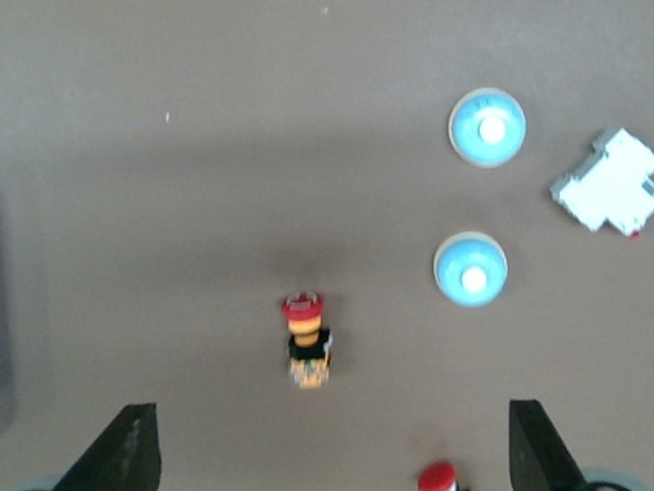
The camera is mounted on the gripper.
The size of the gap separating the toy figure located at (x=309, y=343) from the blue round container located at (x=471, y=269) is 10.0 centimeters.
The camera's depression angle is 74 degrees.
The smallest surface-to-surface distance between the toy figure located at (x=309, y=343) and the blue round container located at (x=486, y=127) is 17.5 centimeters.
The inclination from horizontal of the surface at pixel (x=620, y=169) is 2 degrees.
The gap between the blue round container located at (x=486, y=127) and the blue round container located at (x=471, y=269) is 5.8 centimeters.
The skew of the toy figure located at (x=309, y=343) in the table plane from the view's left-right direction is 83 degrees.
